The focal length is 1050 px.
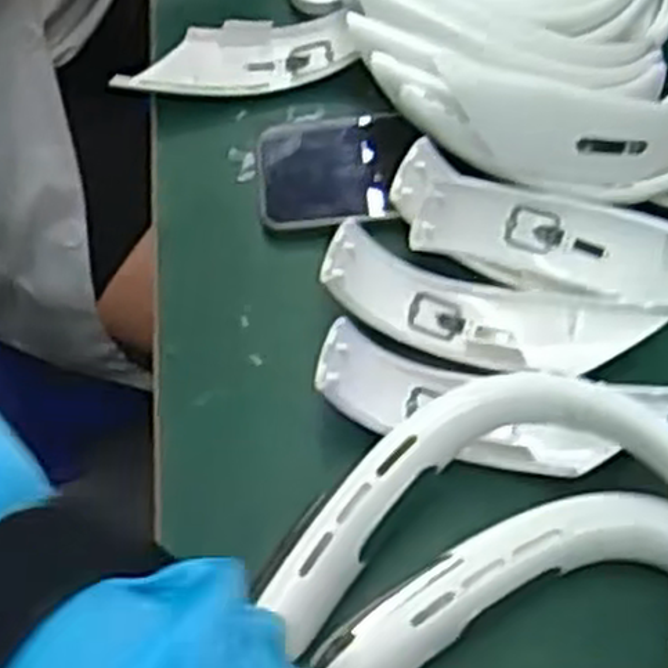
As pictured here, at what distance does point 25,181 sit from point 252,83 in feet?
0.776

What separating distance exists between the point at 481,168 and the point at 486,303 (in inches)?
2.91

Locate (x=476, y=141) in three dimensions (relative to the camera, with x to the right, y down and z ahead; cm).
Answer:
(7.7, -10.3, 56.9)

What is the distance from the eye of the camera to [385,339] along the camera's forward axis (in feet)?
1.834

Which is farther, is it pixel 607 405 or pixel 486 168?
pixel 486 168

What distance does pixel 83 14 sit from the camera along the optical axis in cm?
89.3

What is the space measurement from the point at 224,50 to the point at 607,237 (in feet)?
0.910

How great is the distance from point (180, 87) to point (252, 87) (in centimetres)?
4.5

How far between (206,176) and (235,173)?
0.72 inches

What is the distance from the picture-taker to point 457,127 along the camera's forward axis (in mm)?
568

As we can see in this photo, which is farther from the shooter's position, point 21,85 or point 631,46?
point 21,85

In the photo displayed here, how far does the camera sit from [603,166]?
1.823 ft

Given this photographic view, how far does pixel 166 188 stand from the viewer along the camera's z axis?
2.135 feet

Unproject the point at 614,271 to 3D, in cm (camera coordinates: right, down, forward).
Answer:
(15.3, -3.4, 57.6)

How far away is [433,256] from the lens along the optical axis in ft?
1.911

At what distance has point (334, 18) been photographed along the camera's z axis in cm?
67.4

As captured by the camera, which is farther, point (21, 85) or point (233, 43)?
point (21, 85)

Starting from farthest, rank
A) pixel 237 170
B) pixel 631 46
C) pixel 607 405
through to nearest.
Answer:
pixel 237 170
pixel 631 46
pixel 607 405

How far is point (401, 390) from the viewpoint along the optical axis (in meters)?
0.545

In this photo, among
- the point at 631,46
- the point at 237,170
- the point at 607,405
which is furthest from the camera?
the point at 237,170

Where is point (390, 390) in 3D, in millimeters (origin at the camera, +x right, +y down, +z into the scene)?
(29, 29, 540)

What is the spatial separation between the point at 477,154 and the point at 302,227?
0.110 m

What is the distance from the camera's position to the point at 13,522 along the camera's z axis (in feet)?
0.567
